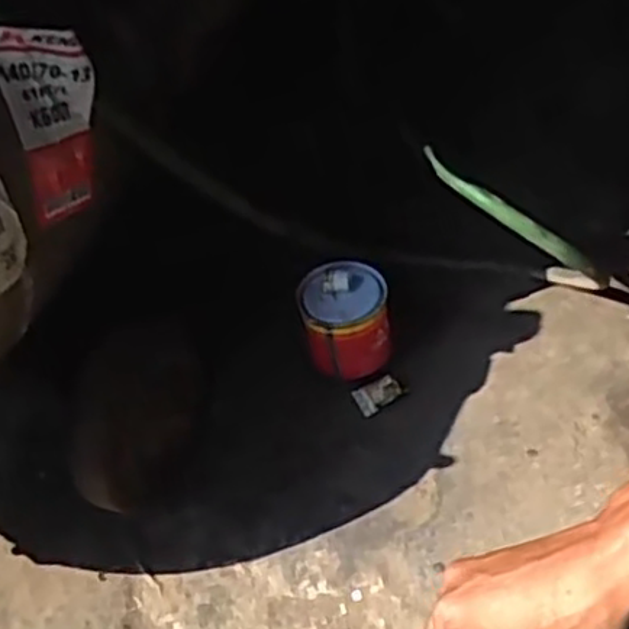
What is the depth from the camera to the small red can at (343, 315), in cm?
74.5
